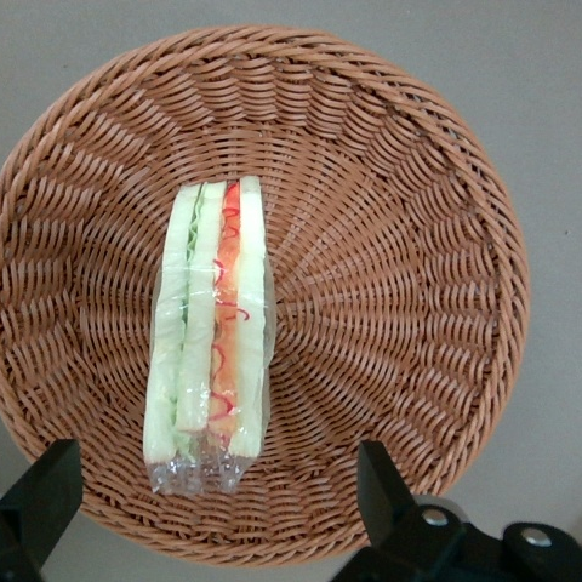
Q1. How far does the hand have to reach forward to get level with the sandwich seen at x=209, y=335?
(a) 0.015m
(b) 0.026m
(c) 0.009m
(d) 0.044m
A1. (d)

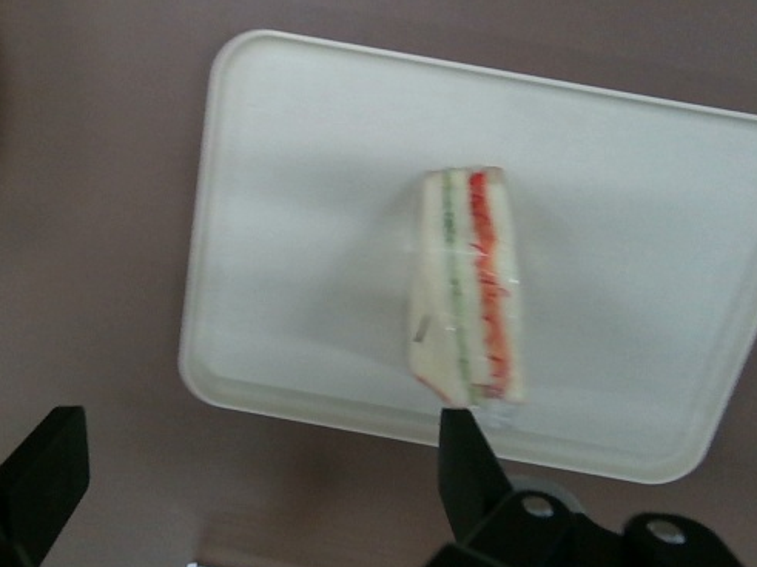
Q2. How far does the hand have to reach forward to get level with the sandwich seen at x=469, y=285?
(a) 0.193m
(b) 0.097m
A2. (a)

